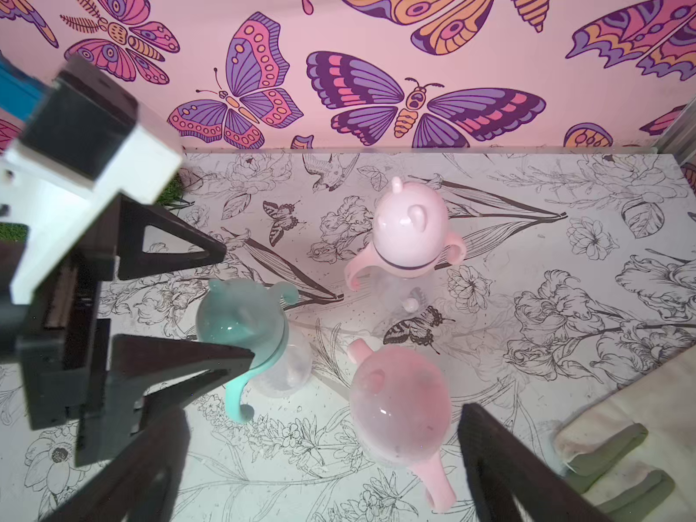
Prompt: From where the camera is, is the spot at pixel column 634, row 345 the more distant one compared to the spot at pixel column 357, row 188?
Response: No

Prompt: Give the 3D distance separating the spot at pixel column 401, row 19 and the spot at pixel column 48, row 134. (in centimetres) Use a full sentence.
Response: The distance separating the spot at pixel column 401, row 19 and the spot at pixel column 48, row 134 is roughly 46.0 centimetres.

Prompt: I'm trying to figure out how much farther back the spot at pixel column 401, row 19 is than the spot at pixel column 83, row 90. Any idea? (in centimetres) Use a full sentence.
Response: The front-to-back separation from the spot at pixel column 83, row 90 back to the spot at pixel column 401, row 19 is 32.5 centimetres.

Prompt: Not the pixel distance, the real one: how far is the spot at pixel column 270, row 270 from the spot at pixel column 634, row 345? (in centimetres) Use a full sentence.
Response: The estimated distance from the spot at pixel column 634, row 345 to the spot at pixel column 270, row 270 is 45.3 centimetres.

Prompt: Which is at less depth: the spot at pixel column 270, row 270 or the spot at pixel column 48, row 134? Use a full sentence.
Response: Of the spot at pixel column 270, row 270 and the spot at pixel column 48, row 134, the lower depth value goes to the spot at pixel column 48, row 134.

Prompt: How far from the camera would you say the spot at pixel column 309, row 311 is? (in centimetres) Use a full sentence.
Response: The image puts the spot at pixel column 309, row 311 at a depth of 40.7 centimetres.

